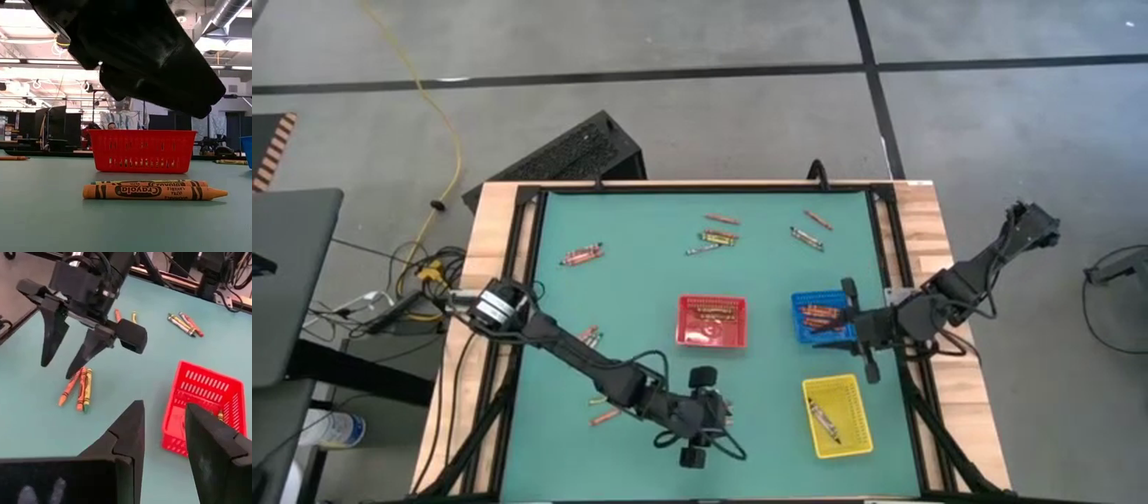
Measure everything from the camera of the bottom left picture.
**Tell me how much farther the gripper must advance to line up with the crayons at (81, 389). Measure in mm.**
252mm more.

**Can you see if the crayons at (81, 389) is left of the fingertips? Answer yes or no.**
yes

